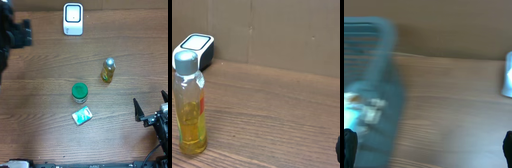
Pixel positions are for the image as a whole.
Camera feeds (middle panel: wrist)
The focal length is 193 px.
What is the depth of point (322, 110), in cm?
43.7
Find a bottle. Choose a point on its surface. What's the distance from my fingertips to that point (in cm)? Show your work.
Where the fingertips would meet: at (245, 141), depth ≈ 9.5 cm
Bottle: at (189, 104), depth ≈ 27.2 cm
Forward = object depth − fingertip depth = 27.2 − 9.5 = 17.7 cm
Right of the fingertips ≈ -7.9 cm
Down from the fingertips ≈ 1.3 cm
Total distance = √(forward² + right² + down²) = √(17.7² + (-7.9)² + 1.3²) = 19.4 cm
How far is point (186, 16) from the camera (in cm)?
66.1
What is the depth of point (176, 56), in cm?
25.5
